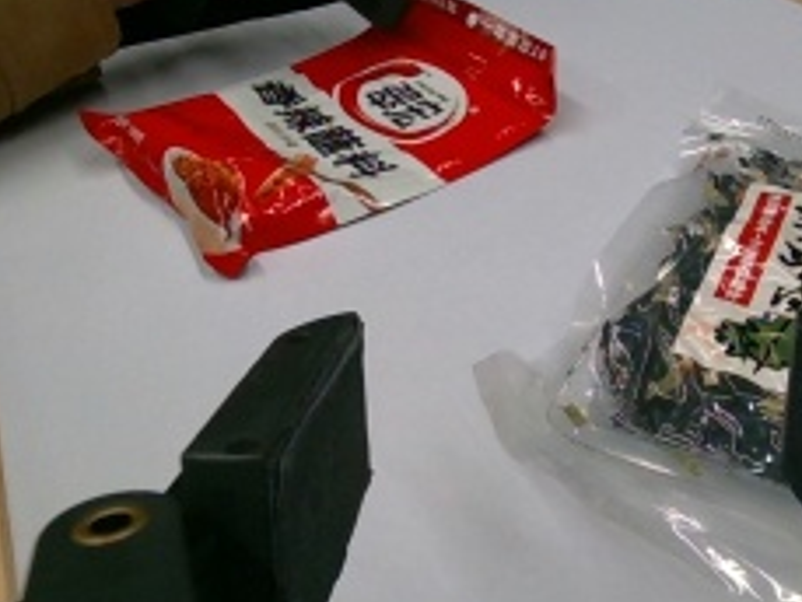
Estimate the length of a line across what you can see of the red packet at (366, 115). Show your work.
Real size ≈ 21.3 cm
Edge pixels: (154, 194), (552, 48)
Size in pixels = sqrt((552 - 154)^2 + (194 - 48)^2) = 424 px
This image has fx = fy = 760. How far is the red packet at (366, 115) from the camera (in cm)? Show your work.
Depth = focal length * real size / size in pixels = 760 * 21.3 / 424 = 38.2 cm
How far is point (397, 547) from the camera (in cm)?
22.8
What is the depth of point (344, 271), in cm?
32.2
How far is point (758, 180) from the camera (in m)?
0.34
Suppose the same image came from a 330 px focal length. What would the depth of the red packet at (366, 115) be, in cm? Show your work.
Depth = focal length * real size / size in pixels = 330 * 21.3 / 424 = 16.6 cm
